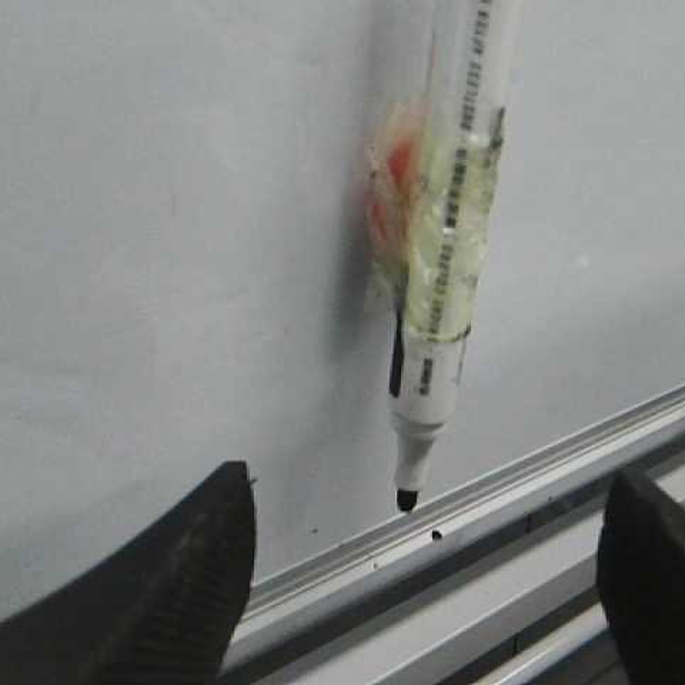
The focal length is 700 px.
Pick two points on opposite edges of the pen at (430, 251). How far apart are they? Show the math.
Physical size ≈ 2.4 cm
Edge pixels: (372, 241), (482, 260)
Apparent size = sqrt((482 - 372)^2 + (260 - 241)^2) = 112 px
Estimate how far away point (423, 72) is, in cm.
13.9
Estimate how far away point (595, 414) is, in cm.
22.9
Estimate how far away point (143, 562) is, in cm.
8.1
